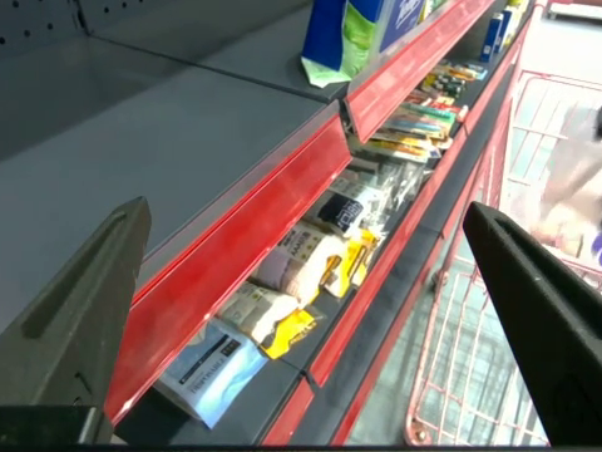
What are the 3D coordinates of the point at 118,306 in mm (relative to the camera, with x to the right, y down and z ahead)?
(-45, 20, 100)

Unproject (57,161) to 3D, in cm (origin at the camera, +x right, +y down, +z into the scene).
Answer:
(-16.1, -4.3, 26.4)

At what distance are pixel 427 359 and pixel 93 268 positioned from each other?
1.21 meters

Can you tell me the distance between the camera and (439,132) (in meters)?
1.07

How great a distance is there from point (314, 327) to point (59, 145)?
486mm

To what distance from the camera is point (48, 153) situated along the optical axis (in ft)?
0.89

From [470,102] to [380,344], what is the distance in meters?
0.73

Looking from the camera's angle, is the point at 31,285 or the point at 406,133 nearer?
the point at 31,285

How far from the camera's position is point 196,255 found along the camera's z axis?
0.708 feet

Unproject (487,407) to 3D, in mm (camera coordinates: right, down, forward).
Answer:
(492, 480, 1107)

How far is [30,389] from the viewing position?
6.5 centimetres

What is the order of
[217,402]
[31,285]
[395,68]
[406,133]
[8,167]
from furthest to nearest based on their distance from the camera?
[406,133], [217,402], [395,68], [8,167], [31,285]

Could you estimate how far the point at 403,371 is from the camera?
1145 millimetres

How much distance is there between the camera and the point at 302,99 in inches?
12.89

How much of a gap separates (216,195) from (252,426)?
0.42m

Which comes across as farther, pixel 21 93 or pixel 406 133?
pixel 406 133

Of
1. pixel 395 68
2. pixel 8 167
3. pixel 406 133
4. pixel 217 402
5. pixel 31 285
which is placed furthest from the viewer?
pixel 406 133

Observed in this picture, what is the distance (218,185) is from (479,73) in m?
1.35

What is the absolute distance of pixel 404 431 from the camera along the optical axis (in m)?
1.03

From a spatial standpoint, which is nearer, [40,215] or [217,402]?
[40,215]

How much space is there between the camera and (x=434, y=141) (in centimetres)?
104.8

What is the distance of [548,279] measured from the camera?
10.0 centimetres

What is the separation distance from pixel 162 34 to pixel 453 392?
1.10 meters
